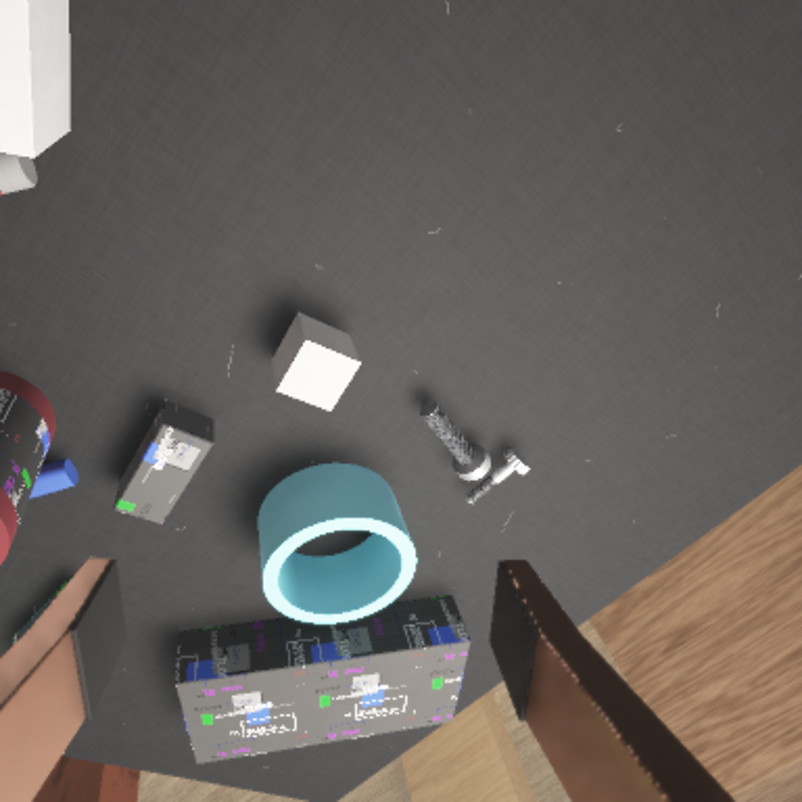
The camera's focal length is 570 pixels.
(1) Along the gripper's axis, how far is the cube @ (314, 362) ahead of the jaws in cm?
Solution: Counting only the direction the gripper points, the cube @ (314, 362) is ahead of the jaw tips by 18.1 cm.
(2) Along the gripper's axis, how far is the bolt @ (500, 473) ahead of the jaws in cm?
Solution: Counting only the direction the gripper points, the bolt @ (500, 473) is ahead of the jaw tips by 24.5 cm.
(3) Along the gripper's axis, how far is the box @ (163, 462) ahead of the jaws in cm?
Solution: Counting only the direction the gripper points, the box @ (163, 462) is ahead of the jaw tips by 19.1 cm.
(4) Along the gripper's axis, how far is the surface at (272, 481) ahead of the jaws in cm?
Solution: Counting only the direction the gripper points, the surface at (272, 481) is ahead of the jaw tips by 23.4 cm.
(5) Along the gripper's axis, how far is the bolt @ (466, 456) ahead of the jaws in cm?
Solution: Counting only the direction the gripper points, the bolt @ (466, 456) is ahead of the jaw tips by 23.1 cm.
(6) Along the gripper's axis, how far is the roll of tape @ (343, 573) ahead of the jaws in cm?
Solution: Counting only the direction the gripper points, the roll of tape @ (343, 573) is ahead of the jaw tips by 24.2 cm.
(7) What distance is the surface at (443, 157) from the robot's fingertips in cm?
Solution: Distance from the fingertips to the surface at (443, 157): 22.7 cm.
